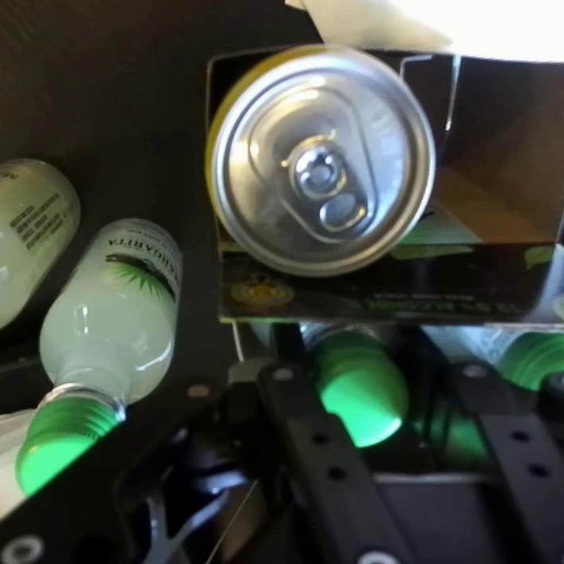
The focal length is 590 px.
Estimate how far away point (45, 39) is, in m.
0.26
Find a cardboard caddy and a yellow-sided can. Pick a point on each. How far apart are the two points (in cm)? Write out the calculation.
Cardboard caddy: at (478, 270), depth ≈ 17.5 cm
Yellow-sided can: at (318, 136), depth ≈ 14.6 cm
Difference in the image plane ≈ 6.1 cm
Depth difference = 17.5 − 14.6 = 2.9 cm
Straight-line distance = √(difference in the image plane² + depth difference²) = √(6.1² + 2.9²) = 6.8 cm
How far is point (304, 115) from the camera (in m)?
0.14
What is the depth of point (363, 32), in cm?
26.8
